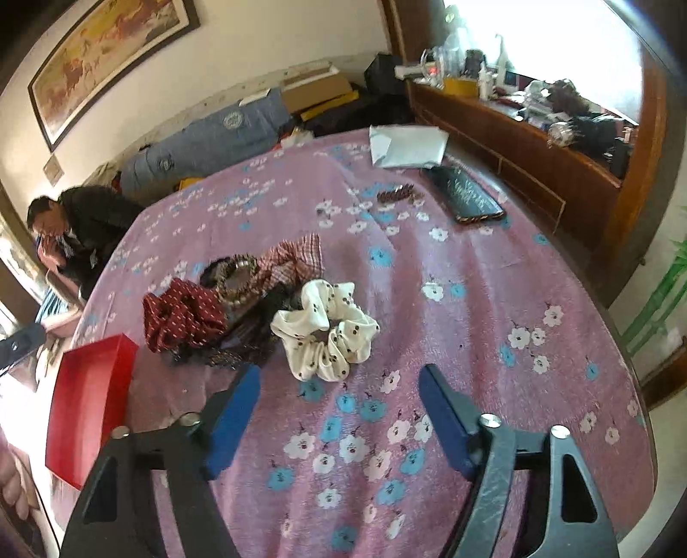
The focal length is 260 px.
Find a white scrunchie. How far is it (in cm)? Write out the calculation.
Location: (349, 340)
Endpoints: (301, 292), (348, 371)
Size in pixels = sqrt((348 - 301)^2 + (371 - 292)^2) = 92 px
Real size: about 7.7 cm
Depth = focal length * real size / size in pixels = 260 * 7.7 / 92 = 21.8 cm
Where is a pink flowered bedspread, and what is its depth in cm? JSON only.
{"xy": [337, 469], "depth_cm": 17.2}
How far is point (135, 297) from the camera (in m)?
0.370
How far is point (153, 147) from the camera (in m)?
1.345
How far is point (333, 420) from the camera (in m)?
0.195
